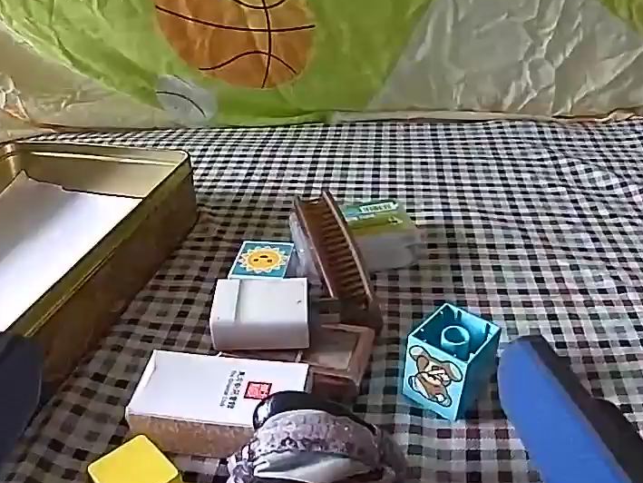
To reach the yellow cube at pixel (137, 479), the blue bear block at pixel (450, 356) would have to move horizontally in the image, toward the left.
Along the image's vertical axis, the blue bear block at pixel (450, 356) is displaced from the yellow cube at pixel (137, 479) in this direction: up.
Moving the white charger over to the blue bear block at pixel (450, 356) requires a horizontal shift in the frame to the right.
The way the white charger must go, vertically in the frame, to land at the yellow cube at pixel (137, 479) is down.
